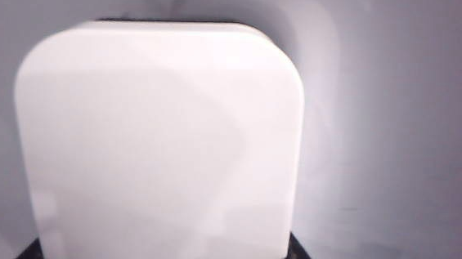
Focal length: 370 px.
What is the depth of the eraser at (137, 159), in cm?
8.4
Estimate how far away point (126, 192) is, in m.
0.09
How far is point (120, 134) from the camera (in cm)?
8.1
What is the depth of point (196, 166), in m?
0.08
